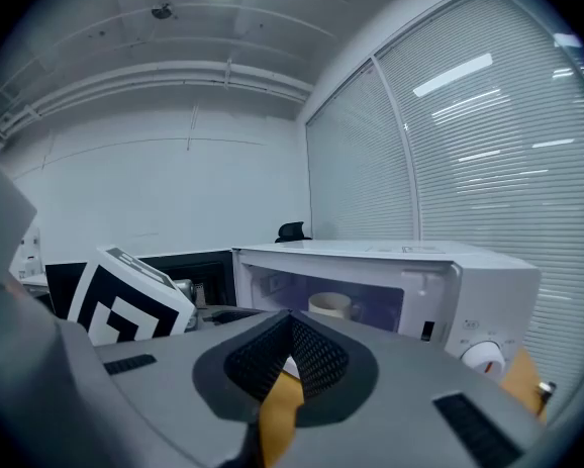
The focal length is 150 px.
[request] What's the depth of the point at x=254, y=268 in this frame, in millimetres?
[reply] 336 millimetres
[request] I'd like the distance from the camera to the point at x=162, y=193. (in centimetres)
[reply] 136.2 centimetres
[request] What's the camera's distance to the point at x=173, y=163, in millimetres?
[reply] 1410 millimetres
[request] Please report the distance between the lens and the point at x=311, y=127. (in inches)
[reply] 65.5 inches
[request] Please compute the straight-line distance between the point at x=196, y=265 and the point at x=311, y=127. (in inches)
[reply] 78.9 inches
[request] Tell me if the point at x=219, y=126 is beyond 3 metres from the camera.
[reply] No
